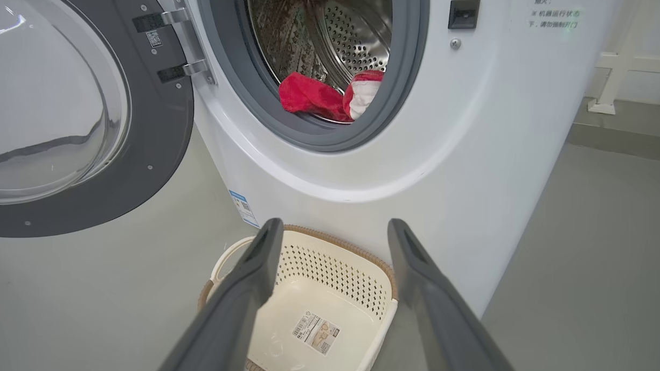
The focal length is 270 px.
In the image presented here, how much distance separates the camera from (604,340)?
0.405 metres

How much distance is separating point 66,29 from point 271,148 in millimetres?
325

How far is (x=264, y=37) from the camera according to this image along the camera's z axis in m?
0.479

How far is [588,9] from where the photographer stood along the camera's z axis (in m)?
0.157

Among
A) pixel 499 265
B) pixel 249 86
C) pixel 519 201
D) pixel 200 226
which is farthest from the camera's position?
pixel 200 226

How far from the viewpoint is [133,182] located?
1.509ft

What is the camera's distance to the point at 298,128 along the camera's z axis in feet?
1.406

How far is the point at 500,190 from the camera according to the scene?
0.860 ft

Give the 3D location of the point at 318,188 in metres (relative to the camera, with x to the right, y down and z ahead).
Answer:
(-0.020, 0.007, 0.461)

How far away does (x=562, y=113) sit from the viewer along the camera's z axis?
0.648 ft

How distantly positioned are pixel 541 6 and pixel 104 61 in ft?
1.653

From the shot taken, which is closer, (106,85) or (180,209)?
(106,85)

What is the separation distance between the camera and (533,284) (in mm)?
499

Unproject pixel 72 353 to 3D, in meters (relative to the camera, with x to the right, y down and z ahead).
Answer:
(-0.539, 0.352, 0.512)

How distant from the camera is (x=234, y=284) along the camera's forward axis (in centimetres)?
7.0

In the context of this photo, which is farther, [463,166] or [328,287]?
[328,287]

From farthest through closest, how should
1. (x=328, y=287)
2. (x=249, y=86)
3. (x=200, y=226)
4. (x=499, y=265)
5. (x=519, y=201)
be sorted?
(x=200, y=226) → (x=328, y=287) → (x=249, y=86) → (x=499, y=265) → (x=519, y=201)

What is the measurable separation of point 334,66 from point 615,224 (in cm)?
73.3

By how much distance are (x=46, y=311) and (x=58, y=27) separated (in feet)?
2.226

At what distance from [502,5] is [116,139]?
524 mm

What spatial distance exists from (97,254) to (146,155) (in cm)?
52.6

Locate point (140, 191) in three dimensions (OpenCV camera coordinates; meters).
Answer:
(-0.351, 0.012, 0.477)

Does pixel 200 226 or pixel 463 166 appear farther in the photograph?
pixel 200 226
